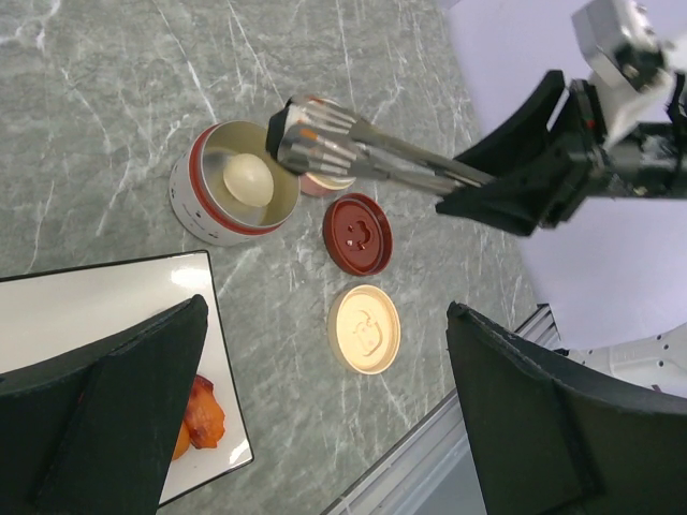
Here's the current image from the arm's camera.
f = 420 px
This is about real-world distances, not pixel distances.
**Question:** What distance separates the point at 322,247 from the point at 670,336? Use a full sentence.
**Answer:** The distance separating the point at 322,247 and the point at 670,336 is roughly 18 inches.

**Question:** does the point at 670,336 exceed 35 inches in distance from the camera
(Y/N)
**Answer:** N

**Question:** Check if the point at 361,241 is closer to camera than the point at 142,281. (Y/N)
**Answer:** N

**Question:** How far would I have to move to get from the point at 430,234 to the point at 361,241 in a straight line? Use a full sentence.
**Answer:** The actual distance between the point at 430,234 and the point at 361,241 is close to 7 inches.

